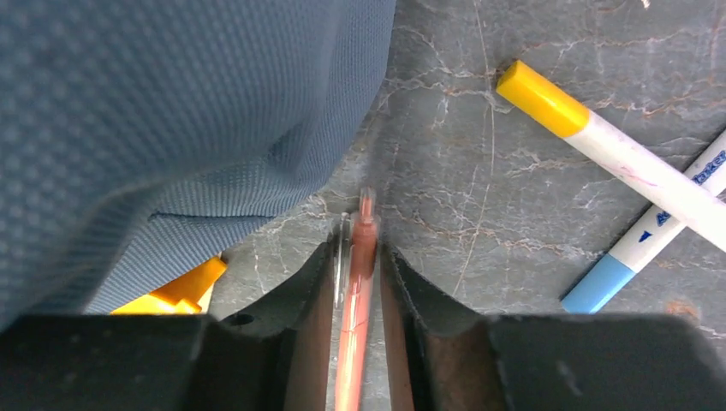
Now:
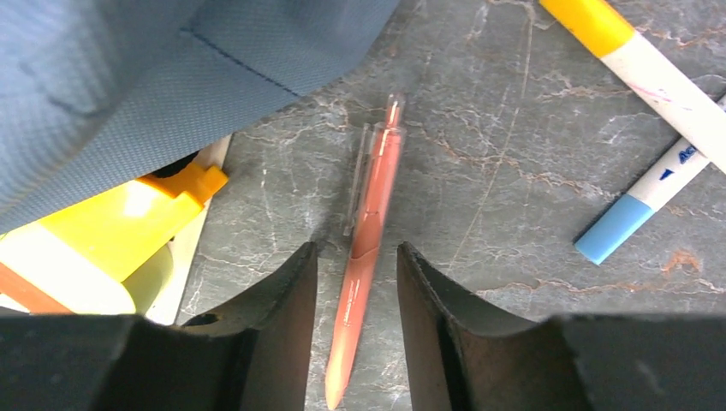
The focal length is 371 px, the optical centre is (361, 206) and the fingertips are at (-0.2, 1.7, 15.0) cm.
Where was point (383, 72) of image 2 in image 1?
[355, 165]
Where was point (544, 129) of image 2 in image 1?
[517, 201]
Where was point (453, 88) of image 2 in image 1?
[423, 173]
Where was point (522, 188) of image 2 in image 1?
[502, 255]
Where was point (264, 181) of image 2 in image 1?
[257, 265]
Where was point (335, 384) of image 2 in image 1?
out of view
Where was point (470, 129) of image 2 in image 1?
[443, 207]
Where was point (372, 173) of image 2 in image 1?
[353, 259]
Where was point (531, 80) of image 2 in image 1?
[498, 158]
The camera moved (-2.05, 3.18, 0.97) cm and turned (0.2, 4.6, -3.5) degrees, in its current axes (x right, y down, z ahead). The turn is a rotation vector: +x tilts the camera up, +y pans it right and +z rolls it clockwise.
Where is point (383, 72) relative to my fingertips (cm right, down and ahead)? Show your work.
Match in image 1: (355, 165)
Lens distortion: small
Corrected for the turn = (355, 165) rotated by (-0.2, -4.6, 3.5) degrees = (328, 165)
Disparity in y = 165 - 72 = 93 px
Pixels from centre = 165 - 206 = -41 px
Depth = (focal length * move down - pixels from centre * move ahead) / disparity = (371 * 3.18 - (-41) * 0.97) / 93 = (1179.78 - (-39.77)) / 93 = 1219.55 / 93 = 13.1 cm
Right of the camera = (x - centre x) * depth / focal length = (383 - 361) * 13.1 / 371 = 0.8 cm
Down from the camera = (y - centre y) * depth / focal length = (72 - 206) * 13.1 / 371 = -4.7 cm
From the fingertips = (right, down, depth) - fingertips = (0.8, -4.7, 13.1) - (-0.2, 1.7, 15.0) = (1.0, -6.4, -1.9) cm
Is that point where the fingertips would close? no
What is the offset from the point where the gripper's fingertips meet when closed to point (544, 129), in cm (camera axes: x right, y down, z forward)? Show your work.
Match in image 1: (517, 201)
Lens distortion: small
Corrected for the turn = (517, 201) rotated by (-0.2, -4.6, 3.5) degrees = (483, 211)
Disparity in y = 211 - 129 = 82 px
Pixels from centre = 211 - 206 = 5 px
Depth = (focal length * move down - pixels from centre * move ahead) / disparity = (371 * 3.18 - 5 * 0.97) / 82 = (1179.78 - 4.85) / 82 = 1174.93 / 82 = 14.3 cm
Right of the camera = (x - centre x) * depth / focal length = (544 - 361) * 14.3 / 371 = 7.1 cm
Down from the camera = (y - centre y) * depth / focal length = (129 - 206) * 14.3 / 371 = -3.0 cm
From the fingertips = (right, down, depth) - fingertips = (7.1, -3.0, 14.3) - (-0.2, 1.7, 15.0) = (7.3, -4.7, -0.7) cm
Is that point where the fingertips would close? no
